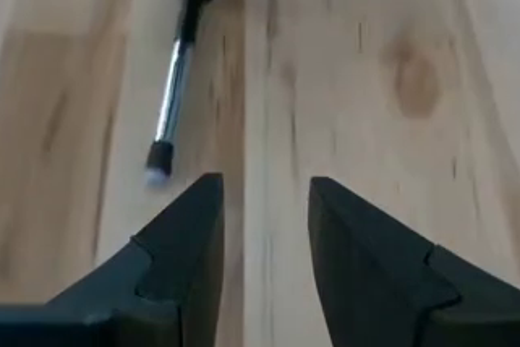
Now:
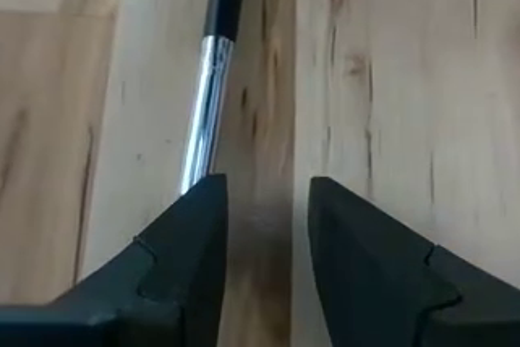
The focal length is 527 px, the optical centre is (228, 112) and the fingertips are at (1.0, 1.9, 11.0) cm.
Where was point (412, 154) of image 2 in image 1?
[321, 127]
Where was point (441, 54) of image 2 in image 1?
[340, 65]
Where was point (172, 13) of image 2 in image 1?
[162, 37]
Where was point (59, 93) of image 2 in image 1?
[88, 85]
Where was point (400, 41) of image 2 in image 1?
[314, 57]
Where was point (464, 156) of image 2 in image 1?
[354, 129]
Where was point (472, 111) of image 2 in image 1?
[359, 101]
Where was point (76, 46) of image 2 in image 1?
[99, 56]
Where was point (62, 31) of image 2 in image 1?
[90, 46]
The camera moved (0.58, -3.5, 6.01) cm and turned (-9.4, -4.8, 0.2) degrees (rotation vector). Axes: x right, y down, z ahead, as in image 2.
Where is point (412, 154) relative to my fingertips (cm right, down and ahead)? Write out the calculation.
In image 1: (321, 127)
Lens distortion: small
Without the rotation = (321, 127) rotated by (9.4, 4.8, -0.2) degrees = (368, 39)
Disparity in y = 39 - 154 = -115 px
Pixels from centre = 39 - 112 = -73 px
Depth = (focal length * move down - pixels from centre * move ahead) / disparity = (527 * (-3.5) - (-73) * 6.01) / (-115) = (-1844.5 - (-438.73)) / (-115) = -1405.77 / (-115) = 12.2 cm
Right of the camera = (x - centre x) * depth / focal length = (412 - 228) * 12.2 / 527 = 4.3 cm
Down from the camera = (y - centre y) * depth / focal length = (154 - 112) * 12.2 / 527 = 1.0 cm
Offset = (right, down, depth) - fingertips = (4.3, 1.0, 12.2) - (1.0, 1.9, 11.0) = (3.3, -0.9, 1.2) cm
Between the fingers? maybe
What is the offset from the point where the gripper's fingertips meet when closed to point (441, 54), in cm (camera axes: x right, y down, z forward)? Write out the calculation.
In image 1: (340, 65)
Lens distortion: small
Without the rotation = (340, 65) rotated by (9.4, 4.8, -0.2) degrees = (391, -27)
Disparity in y = -27 - 54 = -81 px
Pixels from centre = -27 - 112 = -139 px
Depth = (focal length * move down - pixels from centre * move ahead) / disparity = (527 * (-3.5) - (-139) * 6.01) / (-81) = (-1844.5 - (-835.39)) / (-81) = -1009.11 / (-81) = 12.5 cm
Right of the camera = (x - centre x) * depth / focal length = (441 - 228) * 12.5 / 527 = 5.1 cm
Down from the camera = (y - centre y) * depth / focal length = (54 - 112) * 12.5 / 527 = -1.4 cm
Offset = (right, down, depth) - fingertips = (5.1, -1.4, 12.5) - (1.0, 1.9, 11.0) = (4.1, -3.3, 1.5) cm
Between the fingers? no
